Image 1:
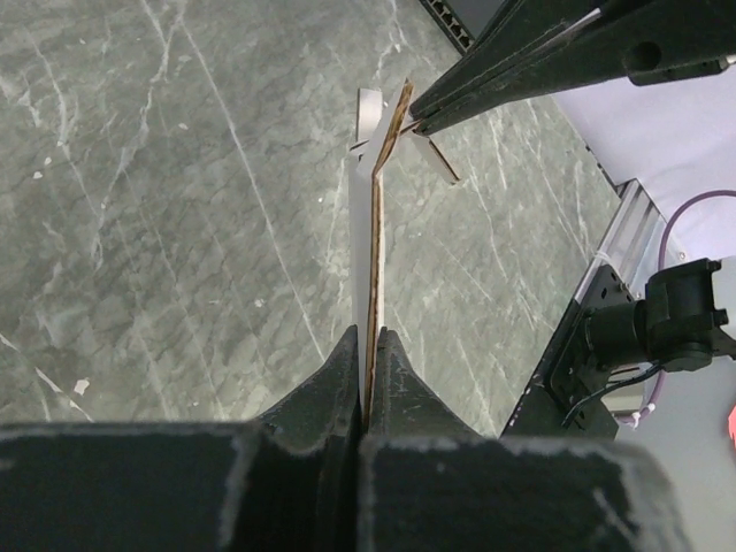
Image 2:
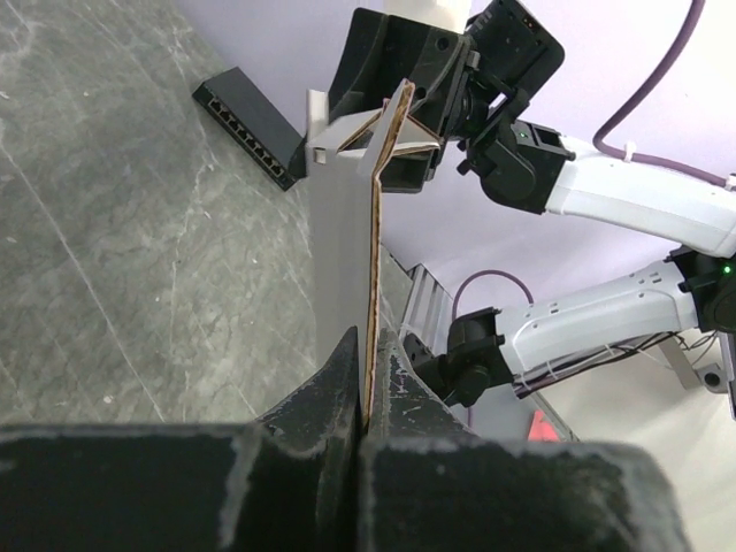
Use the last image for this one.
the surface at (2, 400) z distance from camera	12.1 in
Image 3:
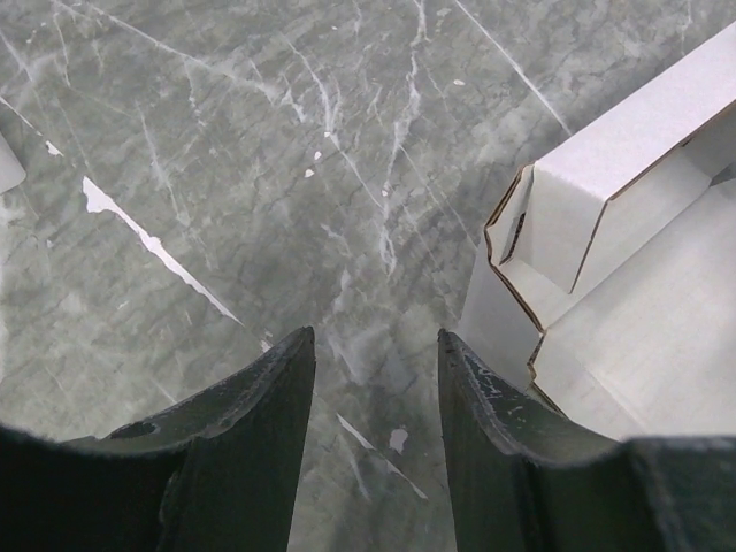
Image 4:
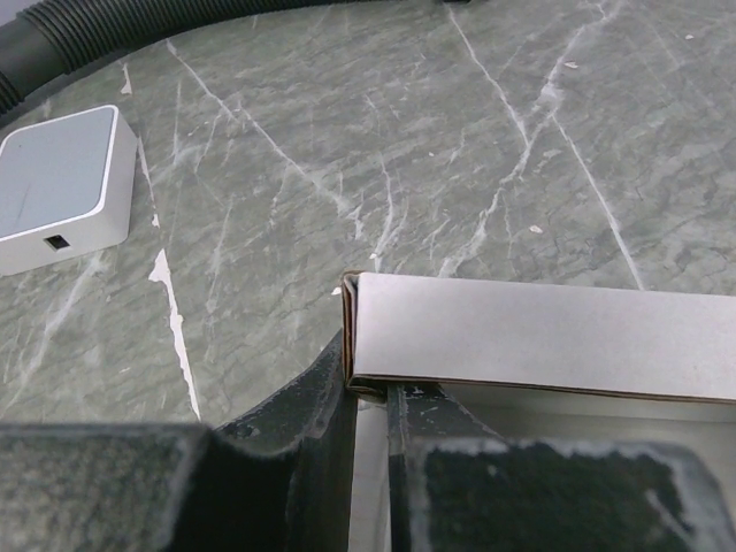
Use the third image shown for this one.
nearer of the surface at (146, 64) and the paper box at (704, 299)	the paper box at (704, 299)
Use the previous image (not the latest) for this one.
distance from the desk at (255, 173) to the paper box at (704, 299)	7.9 in
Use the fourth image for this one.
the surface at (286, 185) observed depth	10.6 in
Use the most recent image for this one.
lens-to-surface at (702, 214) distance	8.2 in
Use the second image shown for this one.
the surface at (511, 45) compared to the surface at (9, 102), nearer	the surface at (511, 45)
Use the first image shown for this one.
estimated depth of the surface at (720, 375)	26.4 in
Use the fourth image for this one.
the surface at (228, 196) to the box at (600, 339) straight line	8.7 in
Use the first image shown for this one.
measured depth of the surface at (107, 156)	12.3 in
